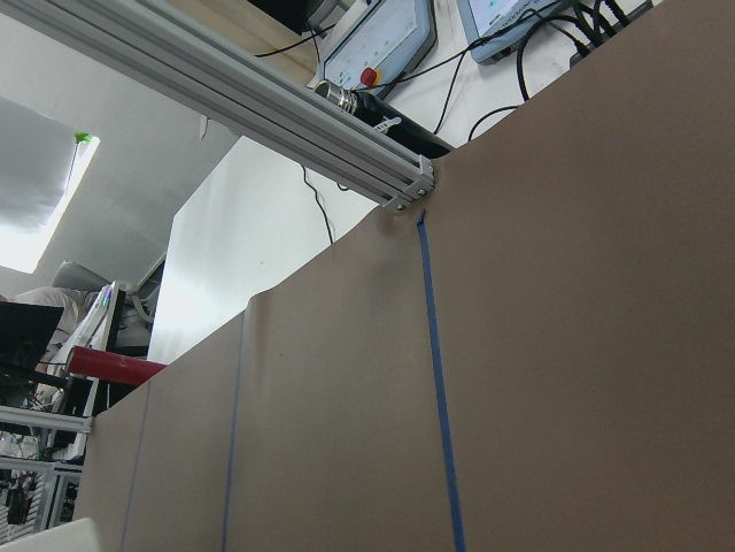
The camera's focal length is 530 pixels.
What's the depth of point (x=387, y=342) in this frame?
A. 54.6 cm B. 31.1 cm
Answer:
A.
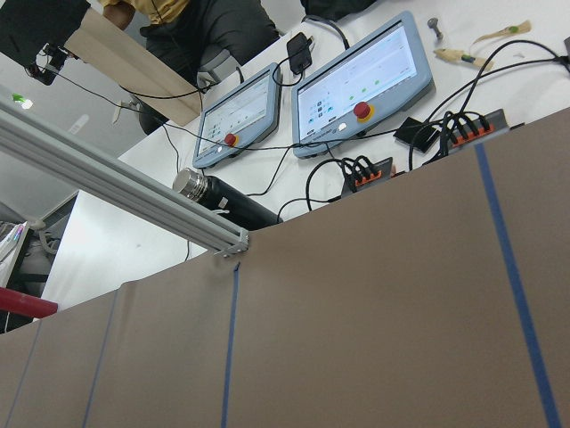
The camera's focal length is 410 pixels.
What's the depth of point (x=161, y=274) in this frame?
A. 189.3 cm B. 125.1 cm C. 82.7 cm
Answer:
C.
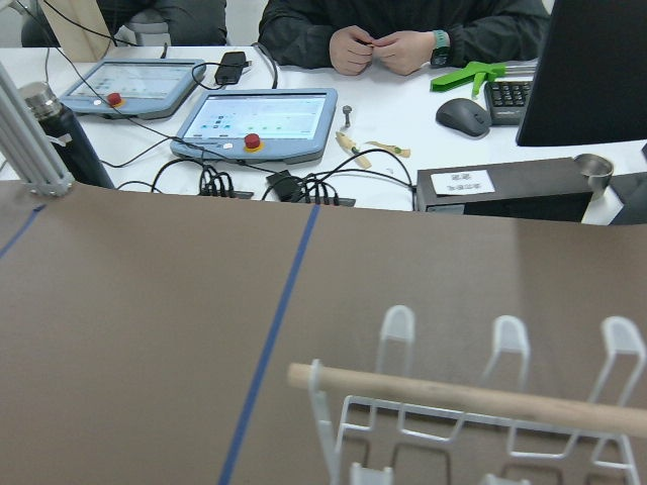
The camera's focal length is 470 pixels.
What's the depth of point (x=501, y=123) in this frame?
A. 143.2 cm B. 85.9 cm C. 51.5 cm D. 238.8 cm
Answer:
B.
